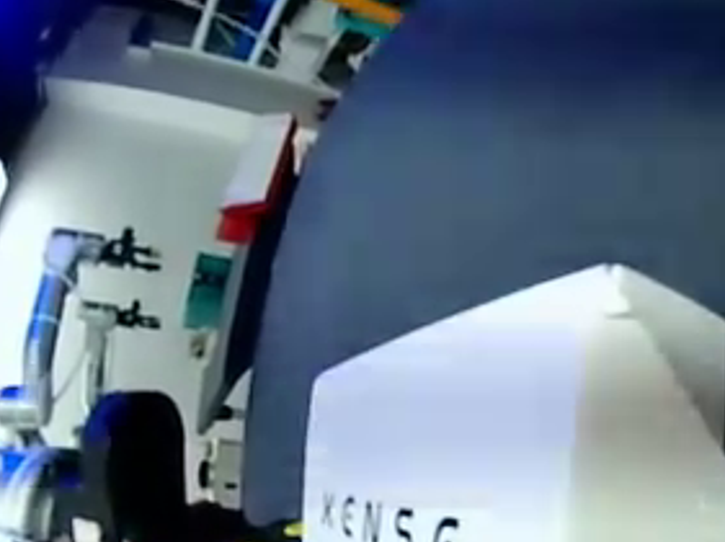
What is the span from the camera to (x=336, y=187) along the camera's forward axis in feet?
1.96

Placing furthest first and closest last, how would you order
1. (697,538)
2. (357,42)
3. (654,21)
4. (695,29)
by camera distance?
(357,42), (654,21), (695,29), (697,538)

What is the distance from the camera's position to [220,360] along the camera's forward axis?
4.863ft

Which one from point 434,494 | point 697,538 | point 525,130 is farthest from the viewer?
point 525,130

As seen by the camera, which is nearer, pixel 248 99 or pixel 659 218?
pixel 659 218

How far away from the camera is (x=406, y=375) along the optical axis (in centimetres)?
16.4

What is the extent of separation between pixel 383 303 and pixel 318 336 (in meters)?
0.15

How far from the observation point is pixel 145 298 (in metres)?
3.22

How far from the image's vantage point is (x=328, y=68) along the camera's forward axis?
11.887ft

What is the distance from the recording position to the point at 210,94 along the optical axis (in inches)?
140.91

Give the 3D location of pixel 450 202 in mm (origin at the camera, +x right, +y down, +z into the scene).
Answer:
(45, -37, 292)

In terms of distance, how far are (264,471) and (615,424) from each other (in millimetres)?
551

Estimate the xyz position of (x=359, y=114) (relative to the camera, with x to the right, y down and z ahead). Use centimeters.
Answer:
(-1.5, -18.6, 63.3)

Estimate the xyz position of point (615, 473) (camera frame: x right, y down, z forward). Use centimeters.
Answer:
(4.7, 3.7, 8.7)

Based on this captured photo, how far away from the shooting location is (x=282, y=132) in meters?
1.54

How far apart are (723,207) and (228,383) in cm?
135.5

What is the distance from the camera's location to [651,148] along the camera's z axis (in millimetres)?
158

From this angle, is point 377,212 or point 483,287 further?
point 377,212

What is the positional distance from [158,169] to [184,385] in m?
1.44

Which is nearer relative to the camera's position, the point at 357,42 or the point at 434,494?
the point at 434,494

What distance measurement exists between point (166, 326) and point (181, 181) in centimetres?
95.5

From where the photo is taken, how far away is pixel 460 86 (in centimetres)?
34.6

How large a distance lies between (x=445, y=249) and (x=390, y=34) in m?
0.50
